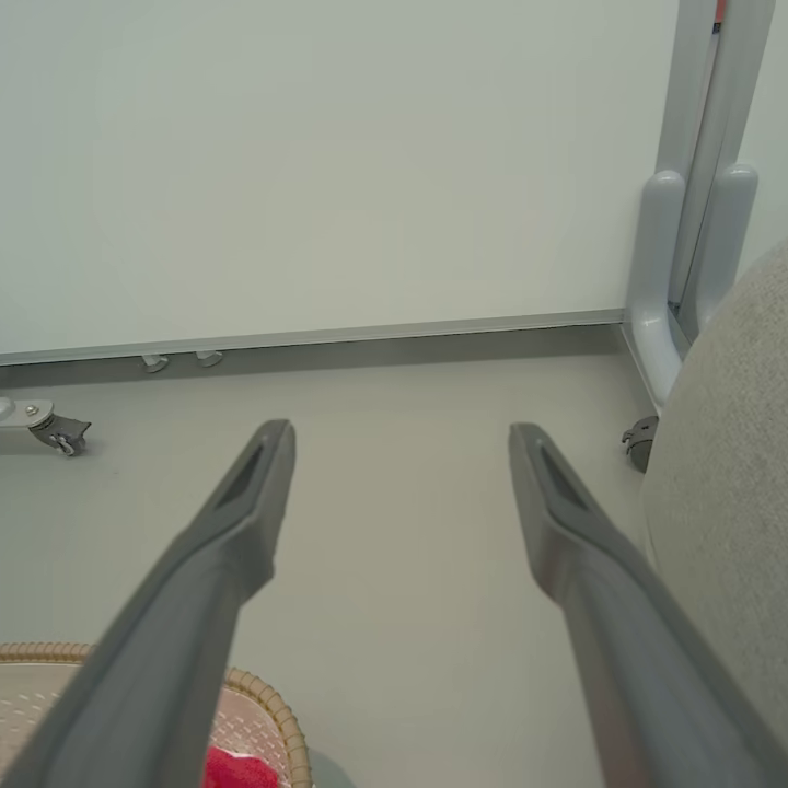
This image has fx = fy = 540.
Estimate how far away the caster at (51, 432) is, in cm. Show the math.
Real span ≈ 6.9 cm
Opposite edges: (30, 427), (84, 441)
Span in the image = sqrt((84 - 30)^2 + (441 - 427)^2) = 56 px
Depth = focal length * real span / span in the image = 540 * 6.9 / 56 = 66.5 cm
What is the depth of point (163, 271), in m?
0.65
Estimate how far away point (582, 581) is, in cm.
7.5
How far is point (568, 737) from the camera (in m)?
0.38
